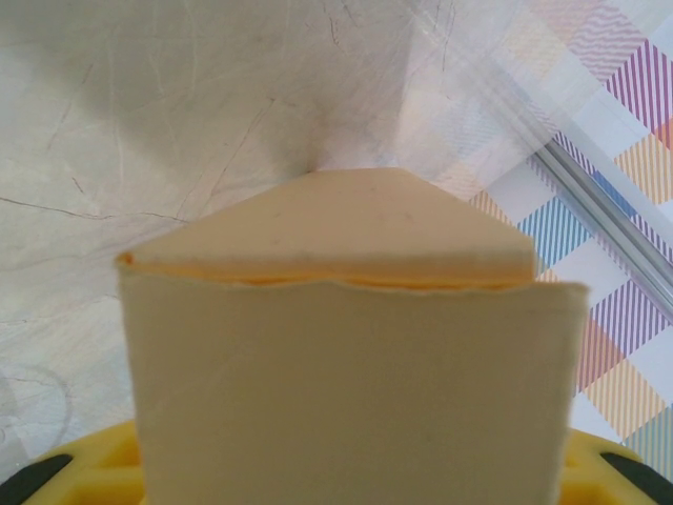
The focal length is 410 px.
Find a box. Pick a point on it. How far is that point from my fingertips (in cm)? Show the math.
Where the fingertips would meet: pixel (334, 410), depth ~ 9.3 cm
Box: pixel (347, 368), depth ~ 4.9 cm
Forward = object depth - fingertip depth = 4.9 - 9.3 = -4.4 cm
Right of the fingertips ~ 0.1 cm
Down from the fingertips ~ -2.1 cm
Distance = sqrt(forward**2 + right**2 + down**2) = sqrt((-4.4)**2 + 0.1**2 + (-2.1)**2) = 4.9 cm
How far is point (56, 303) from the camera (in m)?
0.140
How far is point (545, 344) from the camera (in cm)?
4.8
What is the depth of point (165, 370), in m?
0.052
